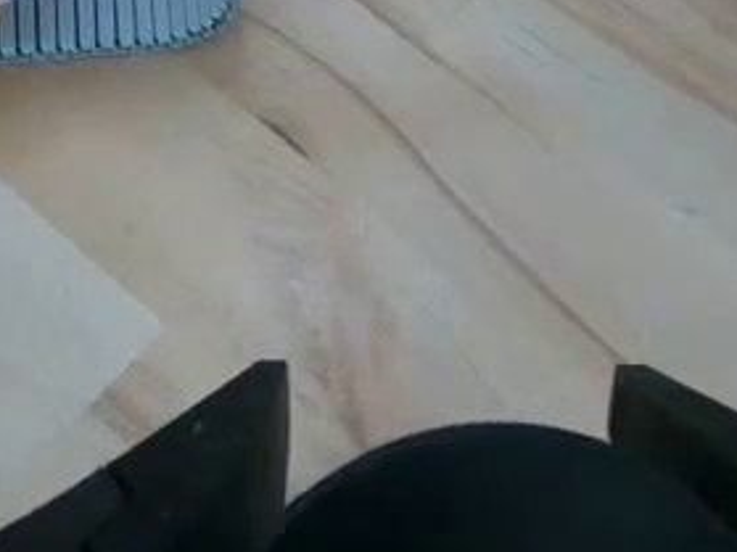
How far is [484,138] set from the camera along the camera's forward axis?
0.595ft

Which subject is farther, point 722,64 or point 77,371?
point 722,64

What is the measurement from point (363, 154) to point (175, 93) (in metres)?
0.041

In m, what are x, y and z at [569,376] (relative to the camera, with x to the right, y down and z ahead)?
(0.039, 0.020, 0.169)

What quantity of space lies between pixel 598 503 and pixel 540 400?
100mm

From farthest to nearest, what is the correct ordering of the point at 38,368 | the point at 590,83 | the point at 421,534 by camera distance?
the point at 590,83, the point at 38,368, the point at 421,534

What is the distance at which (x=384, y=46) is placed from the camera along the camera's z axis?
0.607 feet

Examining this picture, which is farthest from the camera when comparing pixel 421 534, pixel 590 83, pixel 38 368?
pixel 590 83

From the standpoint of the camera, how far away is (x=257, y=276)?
0.169 metres

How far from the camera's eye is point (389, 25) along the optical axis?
0.187 metres

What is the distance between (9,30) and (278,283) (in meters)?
0.075

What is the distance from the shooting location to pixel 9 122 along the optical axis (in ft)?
0.566

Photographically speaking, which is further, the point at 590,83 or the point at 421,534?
the point at 590,83

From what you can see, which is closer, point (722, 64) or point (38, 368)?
point (38, 368)

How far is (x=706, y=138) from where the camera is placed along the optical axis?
18.6 centimetres

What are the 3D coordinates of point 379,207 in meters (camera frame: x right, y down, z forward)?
(0.002, -0.014, 0.175)

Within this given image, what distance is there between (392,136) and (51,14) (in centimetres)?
7.3

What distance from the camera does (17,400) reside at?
0.520 ft

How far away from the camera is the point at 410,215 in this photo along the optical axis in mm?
175

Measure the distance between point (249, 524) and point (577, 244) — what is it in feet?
0.366

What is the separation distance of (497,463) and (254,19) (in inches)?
5.44

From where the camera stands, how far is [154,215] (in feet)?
0.559

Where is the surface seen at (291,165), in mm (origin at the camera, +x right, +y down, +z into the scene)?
(-16, -23, 176)
